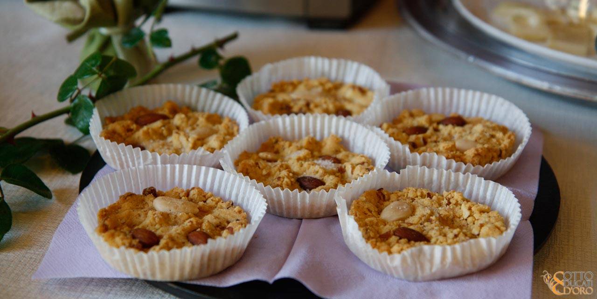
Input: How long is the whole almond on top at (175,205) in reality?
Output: 2.1 cm
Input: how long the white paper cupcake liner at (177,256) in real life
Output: 8.2 cm
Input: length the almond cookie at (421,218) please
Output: 7.2 cm
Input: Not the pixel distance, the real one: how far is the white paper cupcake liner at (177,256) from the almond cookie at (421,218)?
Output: 11.4 cm
